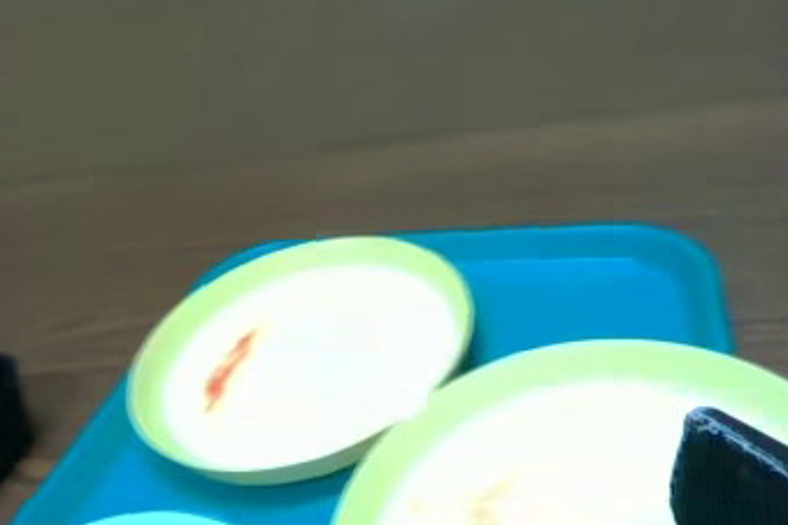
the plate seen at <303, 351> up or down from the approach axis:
down
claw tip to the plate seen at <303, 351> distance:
0.330 metres
